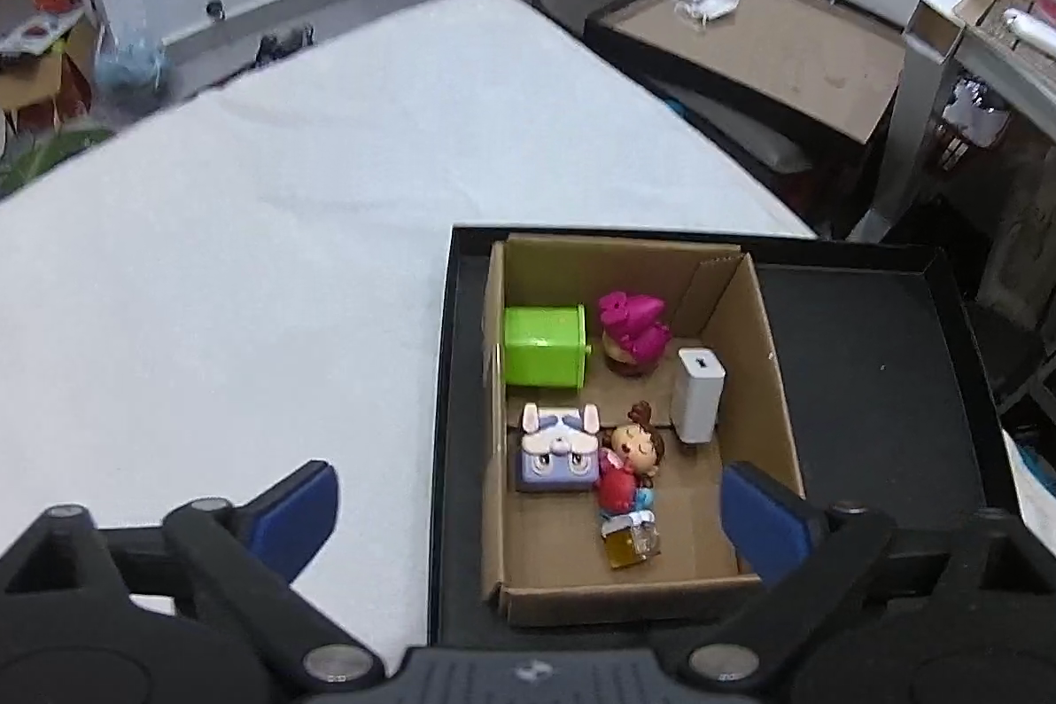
If the brown cardboard box at column 752, row 342 swapped spots with whatever lies at the centre of the frame, would the brown cardboard box at column 752, row 342 head right or left?
left
If a crop mistakenly cut the part of the brown cardboard box at column 752, row 342 out of the photo, which half was removed, right or left?
right
